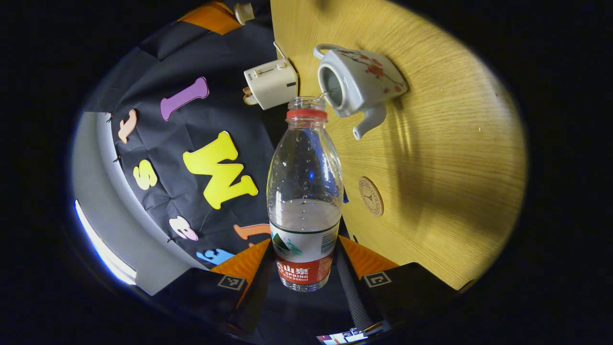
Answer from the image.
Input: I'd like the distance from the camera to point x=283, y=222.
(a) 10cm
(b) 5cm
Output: a
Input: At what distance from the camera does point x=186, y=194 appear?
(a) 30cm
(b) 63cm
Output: b
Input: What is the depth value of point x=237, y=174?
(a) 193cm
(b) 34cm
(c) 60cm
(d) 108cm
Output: c
